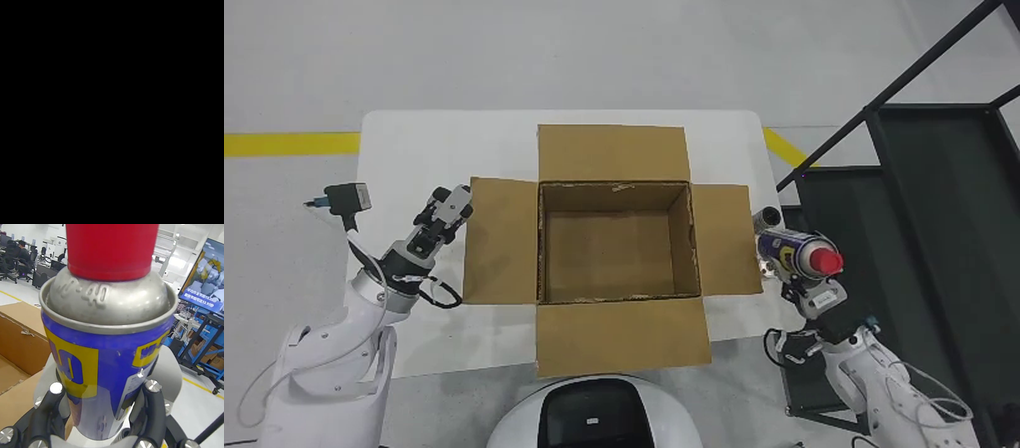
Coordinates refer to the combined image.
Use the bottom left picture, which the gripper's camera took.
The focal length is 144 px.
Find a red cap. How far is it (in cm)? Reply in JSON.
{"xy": [111, 239], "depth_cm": 4.4}
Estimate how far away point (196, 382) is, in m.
2.224
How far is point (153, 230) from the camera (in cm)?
4.5
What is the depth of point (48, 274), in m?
3.689
